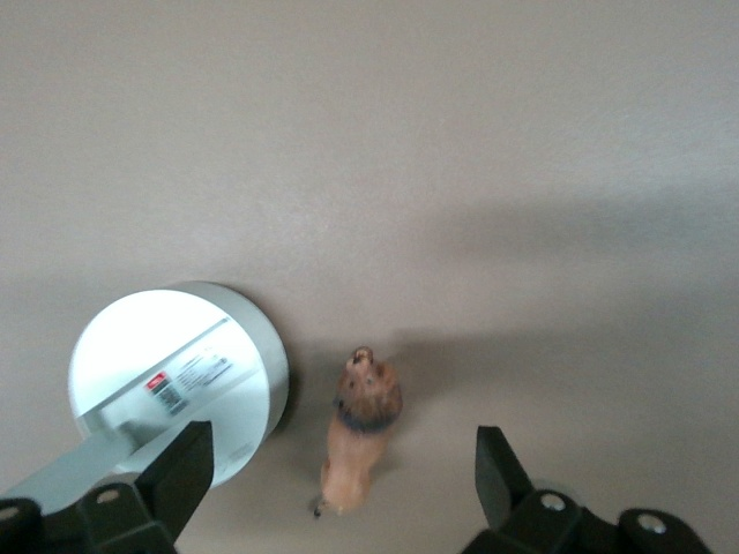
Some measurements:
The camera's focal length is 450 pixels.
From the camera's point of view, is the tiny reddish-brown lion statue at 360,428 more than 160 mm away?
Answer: yes
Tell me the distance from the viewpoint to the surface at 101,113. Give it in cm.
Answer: about 26.8 cm
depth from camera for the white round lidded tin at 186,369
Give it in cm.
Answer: about 25.6 cm
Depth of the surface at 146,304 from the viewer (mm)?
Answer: about 242 mm
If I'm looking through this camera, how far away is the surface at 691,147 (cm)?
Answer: about 23.8 cm
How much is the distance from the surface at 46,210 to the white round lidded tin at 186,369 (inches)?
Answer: about 5.5 in
